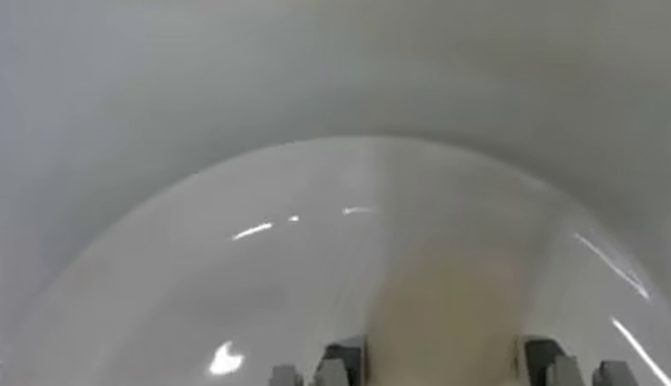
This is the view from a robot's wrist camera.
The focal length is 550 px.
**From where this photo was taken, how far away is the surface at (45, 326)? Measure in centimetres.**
From the lens, the surface at (45, 326) is about 23.5 cm away.

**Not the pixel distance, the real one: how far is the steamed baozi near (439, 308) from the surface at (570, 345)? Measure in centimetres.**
The actual distance between the steamed baozi near (439, 308) and the surface at (570, 345) is close to 6.1 cm.

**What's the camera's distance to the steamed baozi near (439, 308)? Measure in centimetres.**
By my estimate, the steamed baozi near (439, 308) is 22.9 cm from the camera.

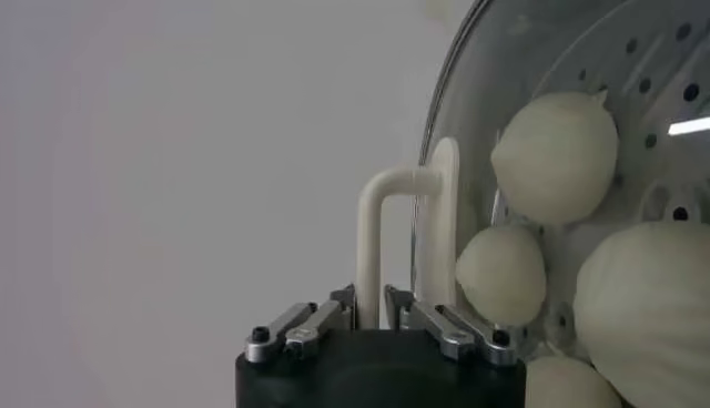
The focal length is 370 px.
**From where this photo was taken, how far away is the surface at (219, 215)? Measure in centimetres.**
From the lens, the surface at (219, 215) is about 52.4 cm away.

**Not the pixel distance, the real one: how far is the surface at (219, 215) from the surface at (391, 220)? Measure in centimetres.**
The actual distance between the surface at (219, 215) and the surface at (391, 220) is close to 25.1 cm.

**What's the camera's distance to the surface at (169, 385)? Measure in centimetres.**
By my estimate, the surface at (169, 385) is 51.9 cm from the camera.

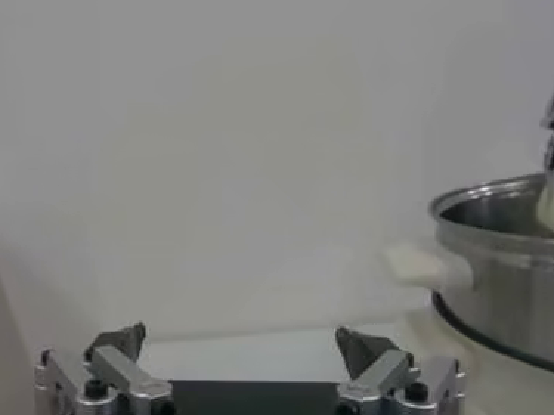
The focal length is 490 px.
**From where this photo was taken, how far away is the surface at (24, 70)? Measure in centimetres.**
From the lens, the surface at (24, 70) is about 67.2 cm away.

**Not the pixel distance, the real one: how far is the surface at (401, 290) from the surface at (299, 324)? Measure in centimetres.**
The actual distance between the surface at (401, 290) and the surface at (299, 324) is close to 15.6 cm.

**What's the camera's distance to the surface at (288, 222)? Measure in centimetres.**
By my estimate, the surface at (288, 222) is 70.8 cm from the camera.

